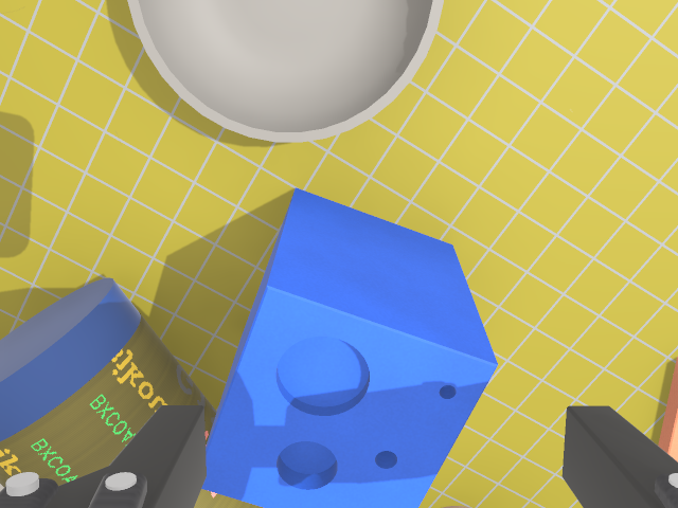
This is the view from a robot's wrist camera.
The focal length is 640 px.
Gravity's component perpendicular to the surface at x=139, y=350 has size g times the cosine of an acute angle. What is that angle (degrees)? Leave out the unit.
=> 83
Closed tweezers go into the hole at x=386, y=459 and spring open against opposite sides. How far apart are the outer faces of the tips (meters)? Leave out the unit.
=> 0.006
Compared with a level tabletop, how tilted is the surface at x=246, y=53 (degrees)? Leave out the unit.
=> 16
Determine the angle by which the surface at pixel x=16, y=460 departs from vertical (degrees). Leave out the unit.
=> 85
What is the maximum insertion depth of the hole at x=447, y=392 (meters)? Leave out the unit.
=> 0.005
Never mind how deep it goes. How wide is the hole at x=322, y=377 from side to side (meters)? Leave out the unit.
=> 0.023
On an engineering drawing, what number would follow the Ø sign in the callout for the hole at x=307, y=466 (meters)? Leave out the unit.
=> 0.016
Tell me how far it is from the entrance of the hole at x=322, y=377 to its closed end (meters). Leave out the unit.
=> 0.004
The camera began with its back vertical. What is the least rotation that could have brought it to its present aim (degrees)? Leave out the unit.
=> 67
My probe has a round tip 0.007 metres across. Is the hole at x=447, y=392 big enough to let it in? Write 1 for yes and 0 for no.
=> 0
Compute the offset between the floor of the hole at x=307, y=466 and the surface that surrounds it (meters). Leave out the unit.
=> 0.006
